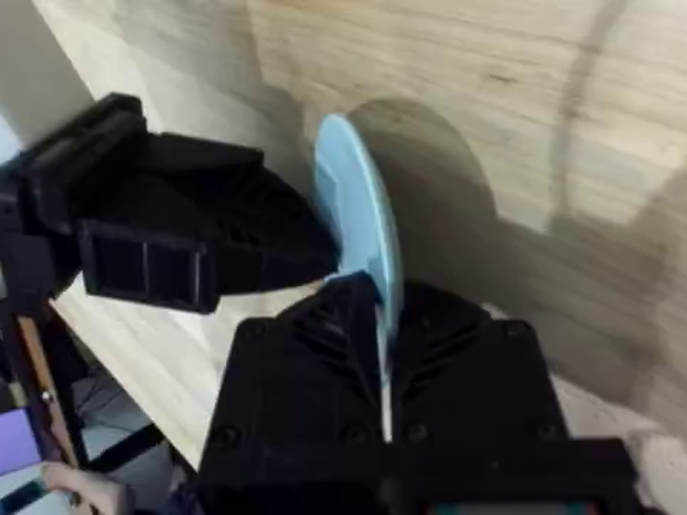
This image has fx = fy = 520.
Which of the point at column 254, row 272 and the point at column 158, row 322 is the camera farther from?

point at column 158, row 322

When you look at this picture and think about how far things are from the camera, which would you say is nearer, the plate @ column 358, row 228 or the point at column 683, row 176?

point at column 683, row 176

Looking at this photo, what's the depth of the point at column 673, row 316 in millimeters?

162

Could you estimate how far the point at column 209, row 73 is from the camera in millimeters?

297

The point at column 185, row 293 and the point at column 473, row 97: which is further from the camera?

point at column 185, row 293

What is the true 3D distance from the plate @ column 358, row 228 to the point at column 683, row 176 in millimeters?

111

